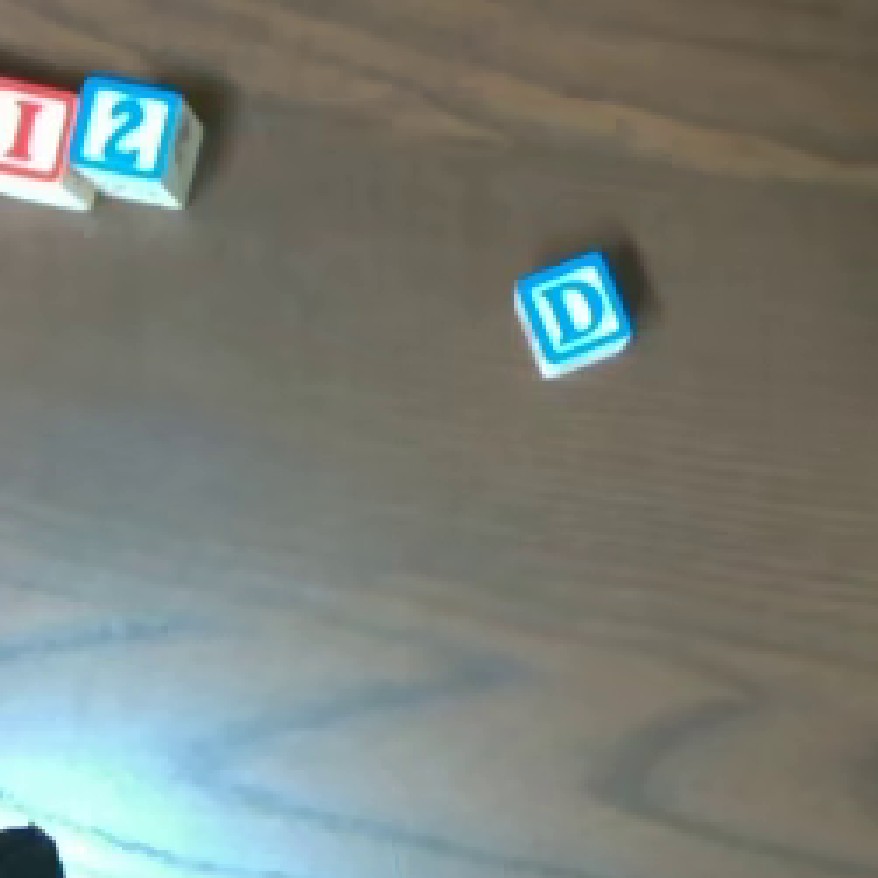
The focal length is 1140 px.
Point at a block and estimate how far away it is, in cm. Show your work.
Position in the image: (138, 141)
Edges: (126, 196), (148, 86)
Size in the image = sqrt((148 - 126)^2 + (196 - 86)^2) = 112 px
True size: about 3.5 cm
Depth = focal length * true size / size in the image = 1140 * 3.5 / 112 = 35.6 cm
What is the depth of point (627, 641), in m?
0.391
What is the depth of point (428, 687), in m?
0.384
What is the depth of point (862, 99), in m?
0.407
